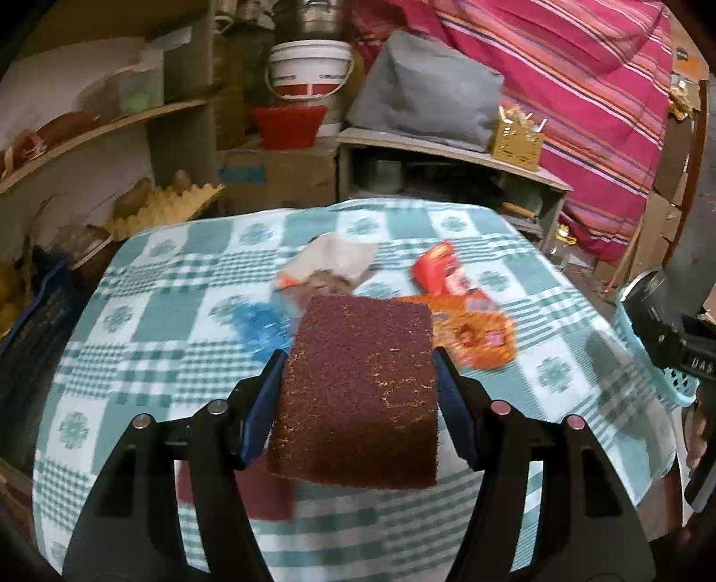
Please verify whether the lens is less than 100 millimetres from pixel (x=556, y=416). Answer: No
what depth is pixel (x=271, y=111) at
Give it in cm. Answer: 61.6 centimetres
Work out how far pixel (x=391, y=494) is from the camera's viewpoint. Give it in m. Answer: 0.144 metres
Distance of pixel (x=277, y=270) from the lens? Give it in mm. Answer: 320 millimetres
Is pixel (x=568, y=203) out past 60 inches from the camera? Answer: No
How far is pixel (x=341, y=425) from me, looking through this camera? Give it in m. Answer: 0.088 metres
